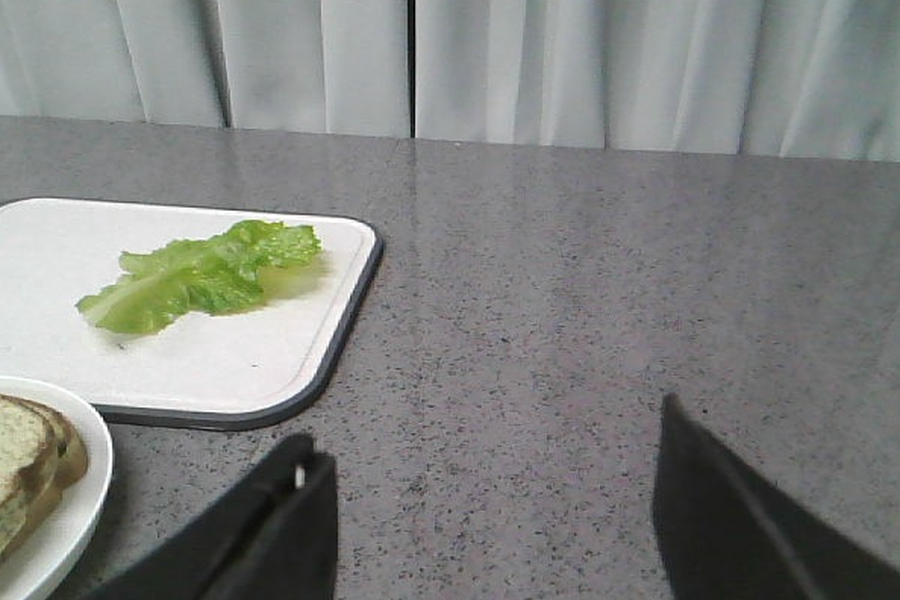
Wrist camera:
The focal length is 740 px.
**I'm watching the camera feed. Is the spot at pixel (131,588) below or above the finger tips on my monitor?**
In the image, the spot at pixel (131,588) is below the finger tips.

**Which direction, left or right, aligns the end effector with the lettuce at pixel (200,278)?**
The lateral correction needed for the lettuce at pixel (200,278) is to the left.

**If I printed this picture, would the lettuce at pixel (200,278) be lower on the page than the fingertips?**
No.

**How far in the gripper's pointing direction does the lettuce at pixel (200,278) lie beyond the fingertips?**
For the fingertips to be even with the lettuce at pixel (200,278), the arm must advance 358 millimeters.

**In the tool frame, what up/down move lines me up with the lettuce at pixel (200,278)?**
The up/down move of the end effector in its own frame that lines it up with the lettuce at pixel (200,278) is 100 millimeters down.

